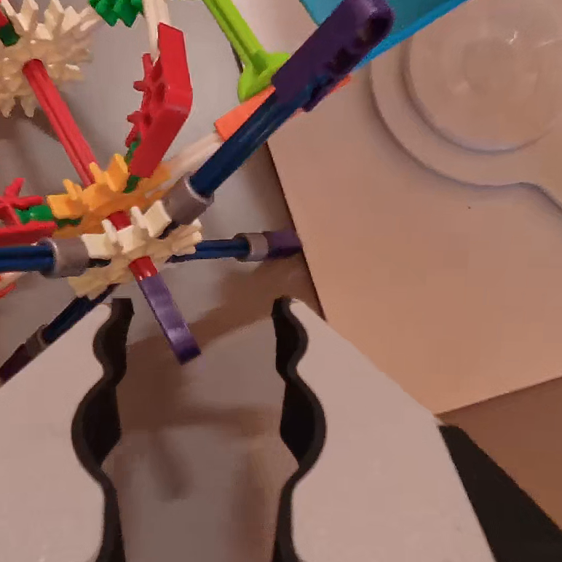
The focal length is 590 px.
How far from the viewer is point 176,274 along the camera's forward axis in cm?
21.4

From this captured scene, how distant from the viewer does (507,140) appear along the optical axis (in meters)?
0.233

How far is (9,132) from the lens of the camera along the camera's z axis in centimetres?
21.8

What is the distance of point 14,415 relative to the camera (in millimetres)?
87

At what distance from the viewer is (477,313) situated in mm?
224

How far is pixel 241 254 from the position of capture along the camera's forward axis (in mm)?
188

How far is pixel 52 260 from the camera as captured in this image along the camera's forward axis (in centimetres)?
12.9

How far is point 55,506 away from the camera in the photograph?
2.81 inches

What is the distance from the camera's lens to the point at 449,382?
21.5 centimetres
